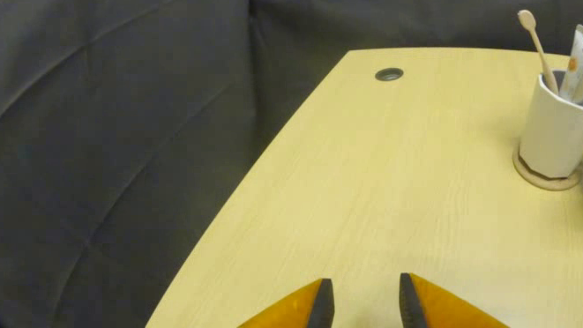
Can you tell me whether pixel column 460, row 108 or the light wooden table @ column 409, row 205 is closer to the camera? The light wooden table @ column 409, row 205.
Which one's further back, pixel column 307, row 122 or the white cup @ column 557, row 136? Pixel column 307, row 122.
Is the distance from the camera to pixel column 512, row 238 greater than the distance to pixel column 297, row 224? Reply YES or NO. NO.
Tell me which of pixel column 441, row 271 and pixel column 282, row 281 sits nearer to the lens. Pixel column 441, row 271.
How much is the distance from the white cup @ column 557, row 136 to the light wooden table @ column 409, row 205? Approx. 18.2 cm.
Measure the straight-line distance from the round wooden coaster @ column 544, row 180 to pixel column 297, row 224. Approx. 29.5 cm.
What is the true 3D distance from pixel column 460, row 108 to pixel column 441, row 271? Approx. 29.9 cm.
